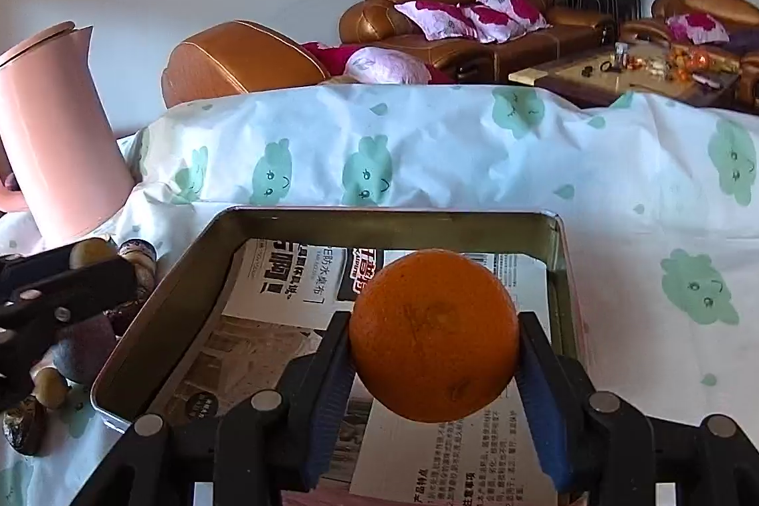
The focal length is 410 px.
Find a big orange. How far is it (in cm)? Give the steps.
Location: (432, 327)
Opposite edges: (359, 373), (510, 298)
Apparent size = sqrt((510 - 359)**2 + (373 - 298)**2) = 169 px
Actual size ~ 4.4 cm
Distance = focal length * actual size / apparent size = 410 * 4.4 / 169 = 10.7 cm
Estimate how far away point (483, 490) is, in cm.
13.3
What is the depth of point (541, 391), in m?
0.083
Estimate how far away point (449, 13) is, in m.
2.296
